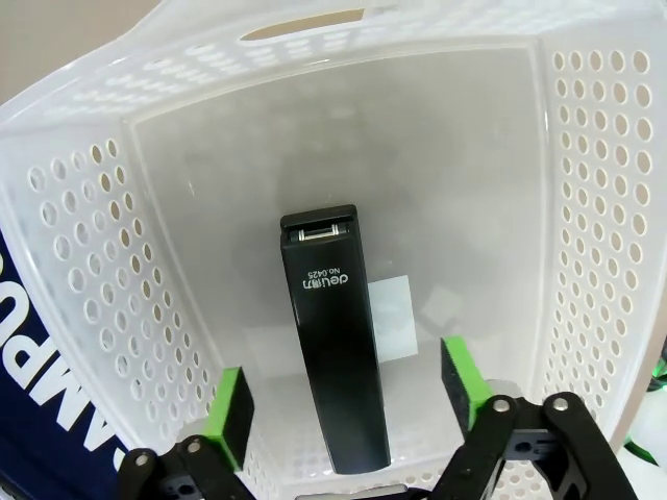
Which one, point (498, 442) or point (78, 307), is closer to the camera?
point (498, 442)

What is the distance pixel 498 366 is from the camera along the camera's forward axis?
0.699 ft

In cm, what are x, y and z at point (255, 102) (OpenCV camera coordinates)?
(-2.9, -6.4, 14.4)

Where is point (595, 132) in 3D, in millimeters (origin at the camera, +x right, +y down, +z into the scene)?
(107, -50, 117)

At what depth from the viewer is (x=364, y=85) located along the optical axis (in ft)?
0.480

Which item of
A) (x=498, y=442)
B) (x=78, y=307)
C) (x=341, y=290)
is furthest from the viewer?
(x=341, y=290)

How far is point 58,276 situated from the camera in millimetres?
99

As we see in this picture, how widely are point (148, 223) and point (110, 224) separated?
25mm

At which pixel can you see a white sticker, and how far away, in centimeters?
(392,316), 18.9 centimeters

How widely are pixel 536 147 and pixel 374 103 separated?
0.081 meters

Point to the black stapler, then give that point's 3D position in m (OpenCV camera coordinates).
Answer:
(336, 349), at (0.004, 0.038, 0.154)

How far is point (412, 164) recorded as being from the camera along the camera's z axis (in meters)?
0.162

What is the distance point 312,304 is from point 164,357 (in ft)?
0.236

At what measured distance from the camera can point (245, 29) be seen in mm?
81

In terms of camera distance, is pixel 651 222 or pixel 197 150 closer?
pixel 651 222

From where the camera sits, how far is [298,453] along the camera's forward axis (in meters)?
0.219

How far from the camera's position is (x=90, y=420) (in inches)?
6.30

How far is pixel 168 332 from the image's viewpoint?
16.0 centimetres

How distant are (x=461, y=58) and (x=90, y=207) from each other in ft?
0.535
